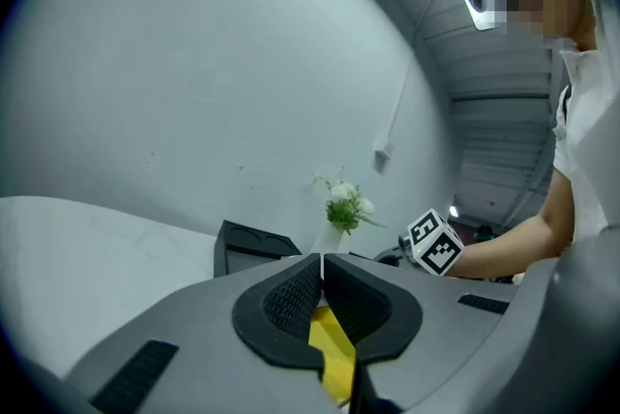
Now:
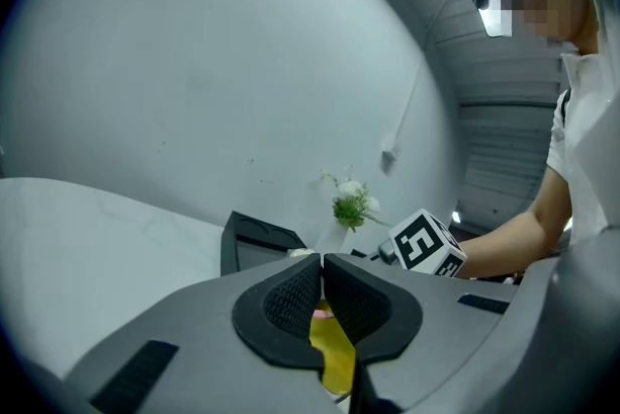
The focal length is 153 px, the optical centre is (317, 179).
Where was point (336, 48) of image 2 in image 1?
[323, 49]
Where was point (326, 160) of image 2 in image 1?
[317, 163]
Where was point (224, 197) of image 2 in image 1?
[215, 206]
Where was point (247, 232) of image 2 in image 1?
[238, 241]
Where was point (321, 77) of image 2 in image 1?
[308, 79]
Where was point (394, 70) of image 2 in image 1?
[384, 68]
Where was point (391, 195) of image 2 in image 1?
[386, 195]
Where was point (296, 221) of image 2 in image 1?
[289, 226]
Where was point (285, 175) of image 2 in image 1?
[276, 181]
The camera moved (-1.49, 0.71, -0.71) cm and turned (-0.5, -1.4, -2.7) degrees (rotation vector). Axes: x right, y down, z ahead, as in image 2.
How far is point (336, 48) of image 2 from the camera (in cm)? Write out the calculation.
Match in image 1: (323, 49)
Lens distortion: too large to triangulate
Depth by eye: about 48.5 cm
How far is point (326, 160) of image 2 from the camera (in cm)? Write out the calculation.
Match in image 1: (317, 163)
Lens distortion: small
Corrected for the turn = (317, 163) rotated by (0.5, 1.4, 2.7) degrees = (322, 162)
Shift in x = 322 - 326 = -4 px, too small to triangulate
Depth by eye: about 55.4 cm
